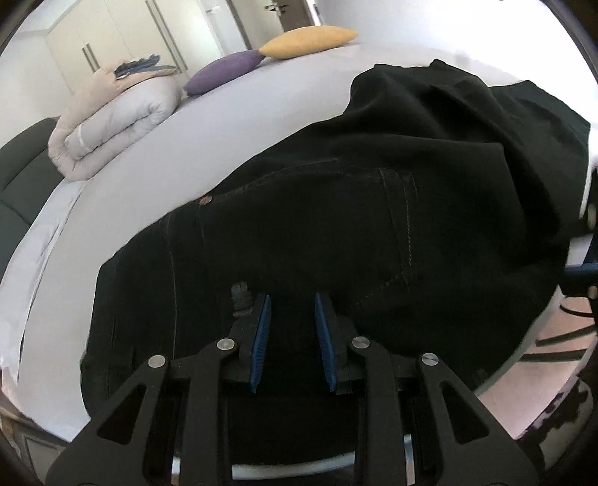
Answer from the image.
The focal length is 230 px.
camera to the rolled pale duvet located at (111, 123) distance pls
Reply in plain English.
It's roughly 60.6 cm from the lens.
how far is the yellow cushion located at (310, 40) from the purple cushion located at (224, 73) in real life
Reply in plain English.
Around 37.9 cm, point to point.
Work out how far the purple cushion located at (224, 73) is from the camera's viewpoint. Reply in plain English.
Its depth is about 76.3 cm.
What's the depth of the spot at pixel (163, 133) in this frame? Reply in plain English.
The depth is 55.5 cm.
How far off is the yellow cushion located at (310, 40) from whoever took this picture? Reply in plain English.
Somewhere near 66.3 cm.
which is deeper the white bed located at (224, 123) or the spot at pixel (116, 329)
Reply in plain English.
The white bed located at (224, 123), by depth.
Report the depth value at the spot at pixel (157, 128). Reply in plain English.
I'd estimate 67.0 cm.
